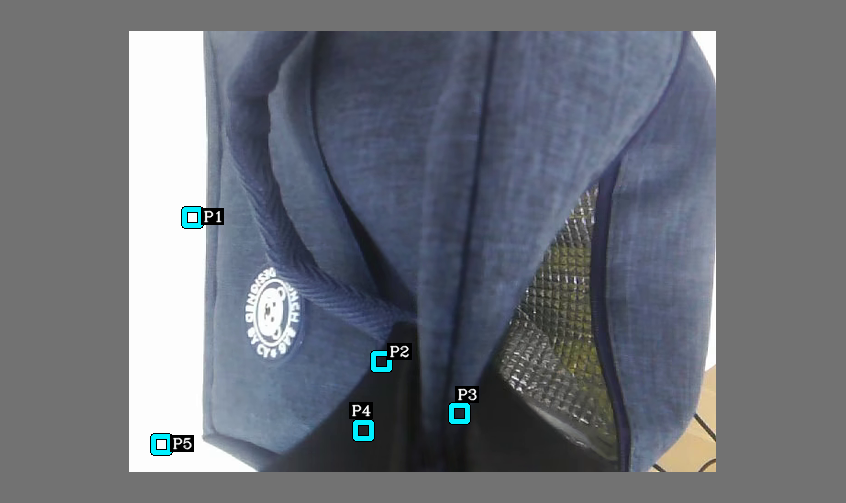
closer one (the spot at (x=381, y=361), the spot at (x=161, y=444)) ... spot at (x=381, y=361)
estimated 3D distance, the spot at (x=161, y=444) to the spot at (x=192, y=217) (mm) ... 148
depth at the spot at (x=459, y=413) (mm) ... 85
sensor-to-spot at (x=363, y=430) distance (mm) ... 72
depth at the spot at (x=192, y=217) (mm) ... 293
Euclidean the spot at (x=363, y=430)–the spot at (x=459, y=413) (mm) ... 21
